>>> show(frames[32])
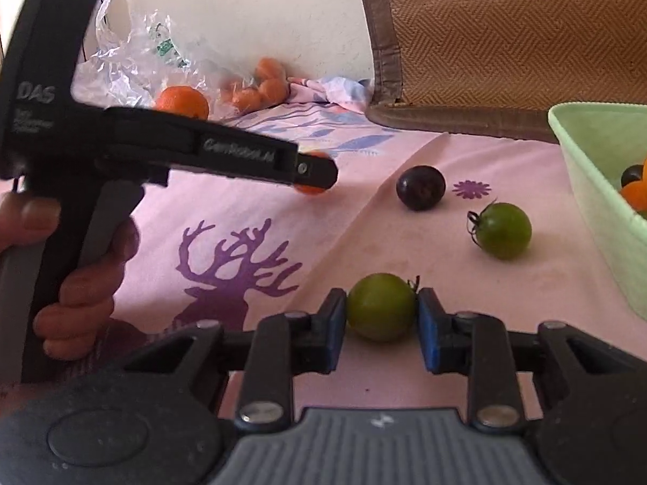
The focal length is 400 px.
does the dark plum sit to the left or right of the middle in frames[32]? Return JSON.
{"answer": "right"}
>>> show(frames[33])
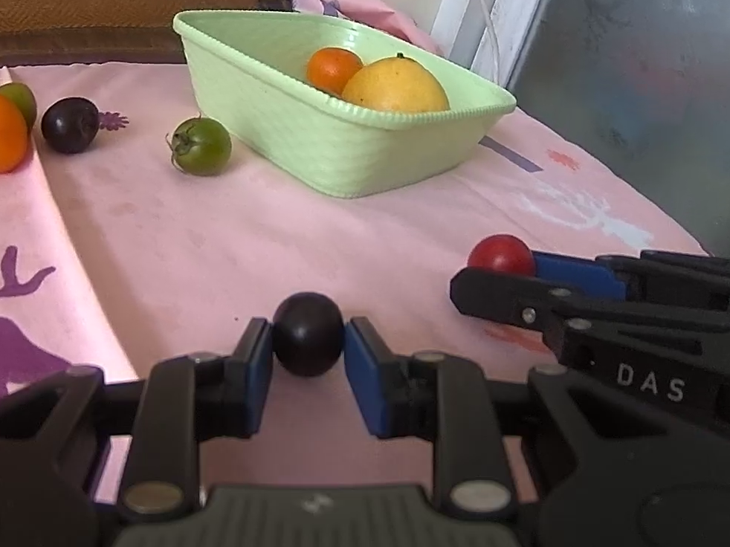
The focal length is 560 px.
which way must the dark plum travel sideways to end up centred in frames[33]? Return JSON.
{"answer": "right"}
